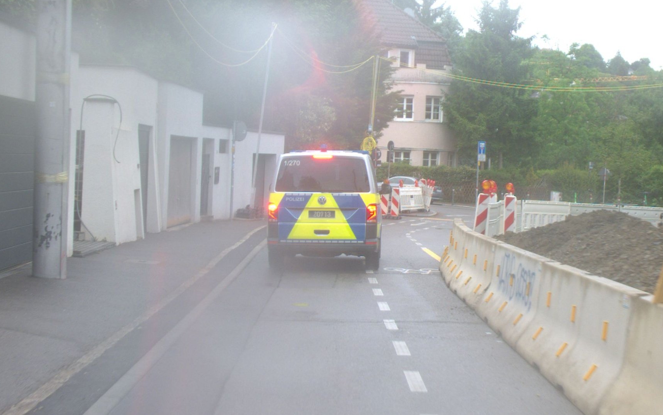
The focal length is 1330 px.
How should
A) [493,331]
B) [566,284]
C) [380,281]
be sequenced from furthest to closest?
1. [380,281]
2. [493,331]
3. [566,284]

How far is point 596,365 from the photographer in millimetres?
9230

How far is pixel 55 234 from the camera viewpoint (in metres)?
17.0

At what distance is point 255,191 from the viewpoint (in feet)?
136

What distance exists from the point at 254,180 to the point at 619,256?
2819 cm

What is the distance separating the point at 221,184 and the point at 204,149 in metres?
2.35

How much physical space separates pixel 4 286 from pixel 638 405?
9277 millimetres

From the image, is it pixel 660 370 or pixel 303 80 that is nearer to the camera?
pixel 660 370

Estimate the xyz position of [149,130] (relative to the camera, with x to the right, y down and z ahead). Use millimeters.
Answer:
(-3762, -1582, 27522)

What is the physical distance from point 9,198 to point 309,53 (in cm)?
3399

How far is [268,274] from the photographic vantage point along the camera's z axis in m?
20.4

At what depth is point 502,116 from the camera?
244 feet

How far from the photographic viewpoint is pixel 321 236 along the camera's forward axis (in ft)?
68.2

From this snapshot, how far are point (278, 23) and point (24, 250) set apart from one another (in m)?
24.8

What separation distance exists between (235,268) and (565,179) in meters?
55.3

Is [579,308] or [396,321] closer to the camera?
[579,308]

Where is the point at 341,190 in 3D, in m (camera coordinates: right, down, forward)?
(0.16, -0.27, 20.78)

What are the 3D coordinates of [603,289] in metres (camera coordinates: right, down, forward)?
(1.95, 0.58, 9.49)

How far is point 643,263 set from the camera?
37.3ft

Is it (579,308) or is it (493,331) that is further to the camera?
(493,331)

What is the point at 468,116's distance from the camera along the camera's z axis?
75412mm

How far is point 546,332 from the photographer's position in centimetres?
1072

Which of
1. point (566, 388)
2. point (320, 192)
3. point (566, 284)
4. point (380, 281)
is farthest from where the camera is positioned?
point (320, 192)
